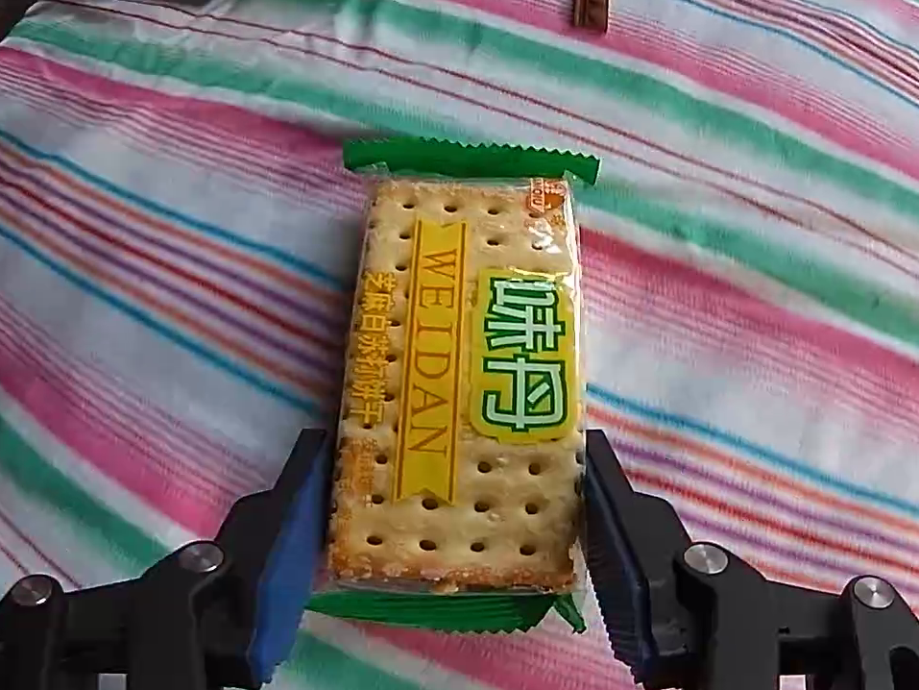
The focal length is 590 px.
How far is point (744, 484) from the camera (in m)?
0.119
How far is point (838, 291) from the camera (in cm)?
13.5
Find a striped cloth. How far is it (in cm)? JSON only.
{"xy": [901, 270], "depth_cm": 13.6}
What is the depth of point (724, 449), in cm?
12.3
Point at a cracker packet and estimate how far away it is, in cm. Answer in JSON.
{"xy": [458, 465], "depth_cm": 10.6}
